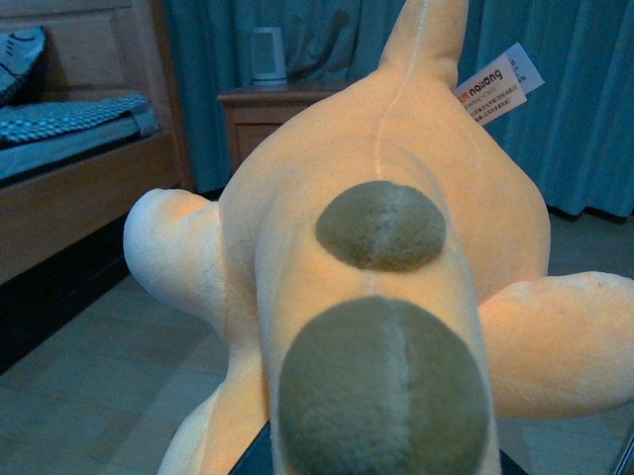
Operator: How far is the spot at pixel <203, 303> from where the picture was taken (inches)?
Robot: 5.1
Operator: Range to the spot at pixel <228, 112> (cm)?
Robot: 99.1
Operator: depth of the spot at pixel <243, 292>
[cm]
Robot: 11.9
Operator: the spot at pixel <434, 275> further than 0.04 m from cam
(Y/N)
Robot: Y
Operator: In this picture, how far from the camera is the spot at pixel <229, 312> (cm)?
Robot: 12.3
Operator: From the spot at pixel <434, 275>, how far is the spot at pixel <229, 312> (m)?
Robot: 0.076
